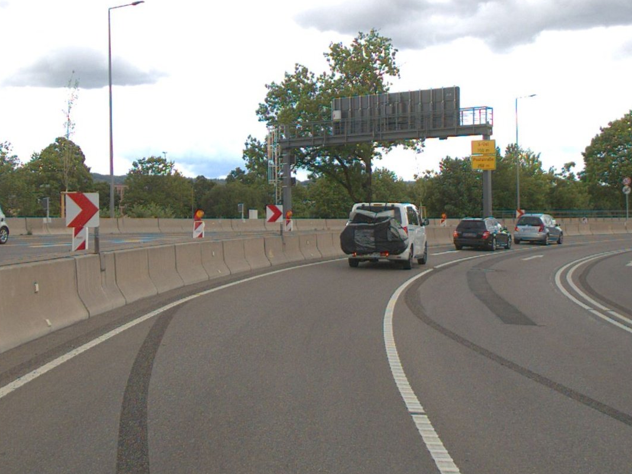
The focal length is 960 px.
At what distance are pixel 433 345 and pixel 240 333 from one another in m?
2.44

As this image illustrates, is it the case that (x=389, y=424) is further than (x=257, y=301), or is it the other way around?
(x=257, y=301)

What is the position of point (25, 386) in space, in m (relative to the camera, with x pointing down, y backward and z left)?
(1.23, -8.13, 2.51)

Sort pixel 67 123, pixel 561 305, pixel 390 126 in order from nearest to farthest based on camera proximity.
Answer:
1. pixel 561 305
2. pixel 67 123
3. pixel 390 126

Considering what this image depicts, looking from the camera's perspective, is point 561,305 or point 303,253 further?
point 303,253

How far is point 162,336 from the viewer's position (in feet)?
38.7

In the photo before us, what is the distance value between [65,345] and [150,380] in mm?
2298

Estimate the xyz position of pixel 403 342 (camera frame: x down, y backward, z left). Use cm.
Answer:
(127, -1214, -110)

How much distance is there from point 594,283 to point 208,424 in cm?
1982

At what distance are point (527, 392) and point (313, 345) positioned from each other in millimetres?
3170

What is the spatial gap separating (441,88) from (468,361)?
162 feet

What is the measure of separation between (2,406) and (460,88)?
53282 mm

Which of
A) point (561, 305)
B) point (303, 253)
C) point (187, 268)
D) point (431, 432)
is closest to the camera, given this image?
point (431, 432)

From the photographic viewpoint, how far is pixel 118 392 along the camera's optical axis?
8.07m

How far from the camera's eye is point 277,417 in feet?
24.2

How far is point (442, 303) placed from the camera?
17.9 metres

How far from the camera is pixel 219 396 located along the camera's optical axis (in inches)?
321

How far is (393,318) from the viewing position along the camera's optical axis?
14.9 meters

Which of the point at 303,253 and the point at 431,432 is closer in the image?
the point at 431,432

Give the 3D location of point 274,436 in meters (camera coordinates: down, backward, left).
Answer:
(1.35, -6.84, 0.30)

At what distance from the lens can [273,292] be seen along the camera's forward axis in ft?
61.8

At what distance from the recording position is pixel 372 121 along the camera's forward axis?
6144cm

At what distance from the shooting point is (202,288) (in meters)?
18.8
